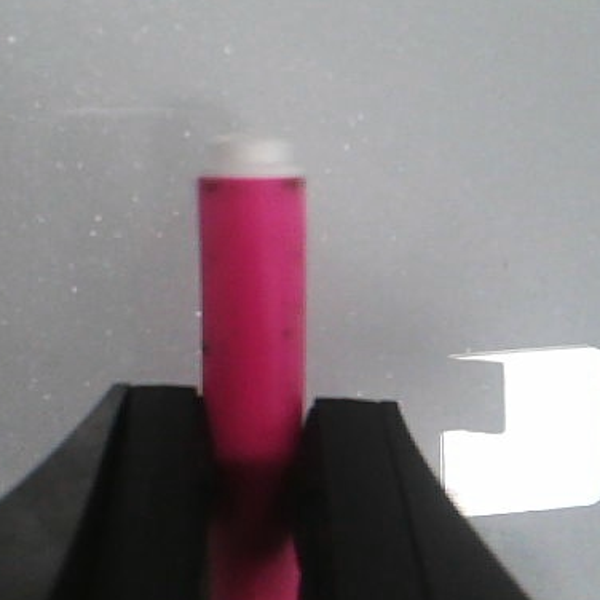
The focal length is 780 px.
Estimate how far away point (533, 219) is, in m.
0.126
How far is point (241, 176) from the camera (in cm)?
9.9
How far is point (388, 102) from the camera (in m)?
0.121
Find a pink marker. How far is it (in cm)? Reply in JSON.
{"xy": [252, 316], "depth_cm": 10.2}
